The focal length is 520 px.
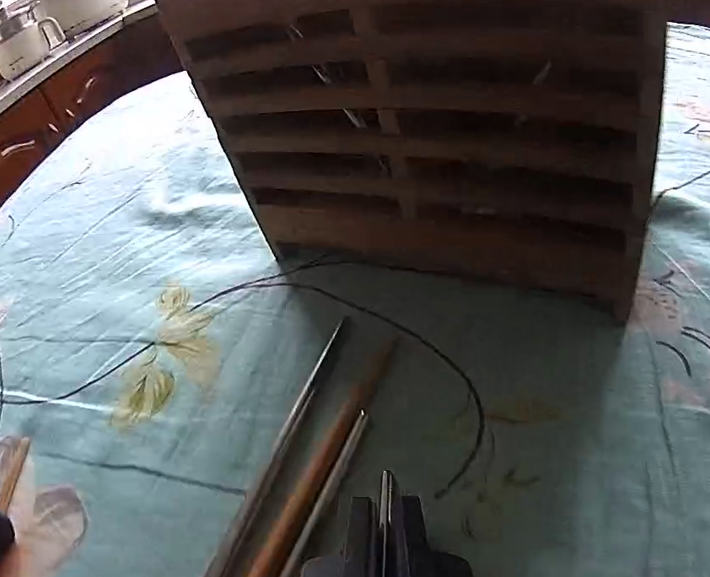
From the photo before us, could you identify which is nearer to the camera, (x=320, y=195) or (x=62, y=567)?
(x=62, y=567)

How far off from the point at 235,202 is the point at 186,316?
0.073 m

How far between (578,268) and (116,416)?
0.502ft

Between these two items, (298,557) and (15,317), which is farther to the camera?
(15,317)

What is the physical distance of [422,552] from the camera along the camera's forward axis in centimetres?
8.4

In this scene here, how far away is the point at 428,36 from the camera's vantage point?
0.110m

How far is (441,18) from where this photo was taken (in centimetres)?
10.6

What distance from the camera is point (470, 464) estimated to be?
117 millimetres

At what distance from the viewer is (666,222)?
0.160 metres

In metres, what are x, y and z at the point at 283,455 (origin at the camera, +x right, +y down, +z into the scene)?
(-0.019, 0.044, 0.133)

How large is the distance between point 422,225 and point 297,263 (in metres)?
0.055

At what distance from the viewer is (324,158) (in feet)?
0.507

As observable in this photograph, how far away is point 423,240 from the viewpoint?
0.520ft

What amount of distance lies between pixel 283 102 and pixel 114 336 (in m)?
0.114

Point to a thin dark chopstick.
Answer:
[385,502]

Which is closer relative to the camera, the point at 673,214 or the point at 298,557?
the point at 298,557

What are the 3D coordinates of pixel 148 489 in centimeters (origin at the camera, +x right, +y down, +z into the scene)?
(-6.1, 5.6, 13.5)

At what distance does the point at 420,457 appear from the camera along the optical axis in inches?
4.79
